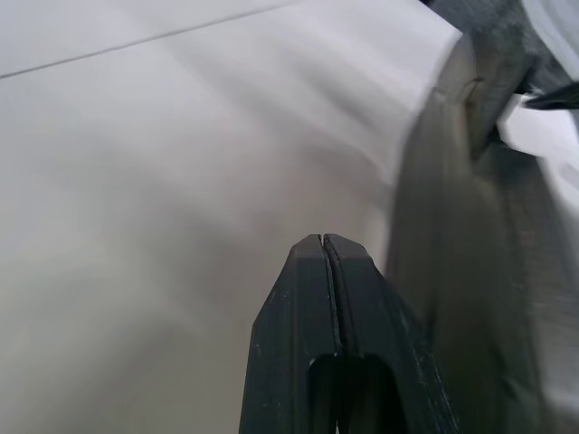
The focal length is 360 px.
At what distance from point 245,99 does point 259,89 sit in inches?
0.65

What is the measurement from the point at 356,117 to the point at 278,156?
93 millimetres

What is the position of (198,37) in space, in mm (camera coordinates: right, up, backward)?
(-62, 123, -238)

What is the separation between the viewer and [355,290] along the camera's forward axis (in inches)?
2.63

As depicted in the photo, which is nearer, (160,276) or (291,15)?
(160,276)

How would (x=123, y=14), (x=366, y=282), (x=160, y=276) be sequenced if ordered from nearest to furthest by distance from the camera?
(x=366, y=282)
(x=160, y=276)
(x=123, y=14)

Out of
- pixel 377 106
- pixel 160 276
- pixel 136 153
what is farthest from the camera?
pixel 377 106

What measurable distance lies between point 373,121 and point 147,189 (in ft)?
0.586

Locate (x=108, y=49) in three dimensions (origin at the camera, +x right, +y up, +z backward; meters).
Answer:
(-0.101, 0.095, -0.196)

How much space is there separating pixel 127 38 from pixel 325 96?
0.437ft

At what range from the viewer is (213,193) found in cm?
16.3

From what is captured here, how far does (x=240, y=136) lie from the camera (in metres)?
0.194

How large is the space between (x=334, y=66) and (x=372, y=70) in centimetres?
4.9

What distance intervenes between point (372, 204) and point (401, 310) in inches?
5.62

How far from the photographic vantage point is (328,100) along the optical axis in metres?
0.257

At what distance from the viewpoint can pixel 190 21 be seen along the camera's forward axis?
0.247 m

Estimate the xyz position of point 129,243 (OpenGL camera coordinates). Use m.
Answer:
(-0.060, -0.009, -0.133)

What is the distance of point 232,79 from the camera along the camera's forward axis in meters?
0.225

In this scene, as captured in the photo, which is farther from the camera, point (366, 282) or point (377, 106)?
point (377, 106)

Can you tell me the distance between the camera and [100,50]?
192 mm

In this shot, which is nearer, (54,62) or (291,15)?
(54,62)

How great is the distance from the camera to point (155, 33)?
0.727ft

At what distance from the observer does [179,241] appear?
14.2 centimetres
